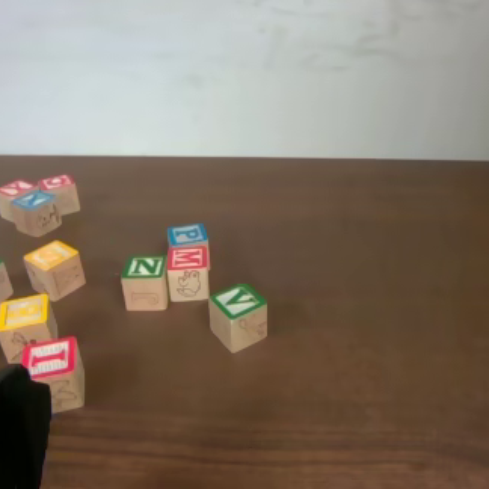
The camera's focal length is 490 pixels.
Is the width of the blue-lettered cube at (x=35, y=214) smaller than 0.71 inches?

No

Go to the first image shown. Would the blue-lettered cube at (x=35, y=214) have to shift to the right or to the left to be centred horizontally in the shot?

Right

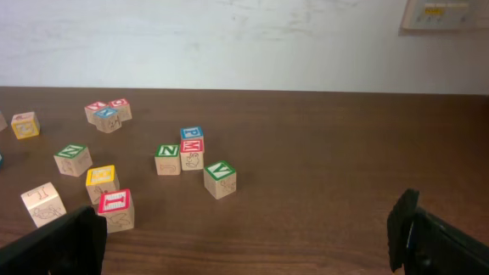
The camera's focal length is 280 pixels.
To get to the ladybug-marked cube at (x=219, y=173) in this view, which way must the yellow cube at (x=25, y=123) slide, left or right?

Right

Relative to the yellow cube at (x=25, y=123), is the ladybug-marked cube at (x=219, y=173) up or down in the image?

Down

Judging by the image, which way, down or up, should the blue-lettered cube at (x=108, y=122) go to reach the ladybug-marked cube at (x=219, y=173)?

Down

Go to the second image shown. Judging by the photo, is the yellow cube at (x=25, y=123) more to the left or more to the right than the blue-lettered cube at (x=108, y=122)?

Left

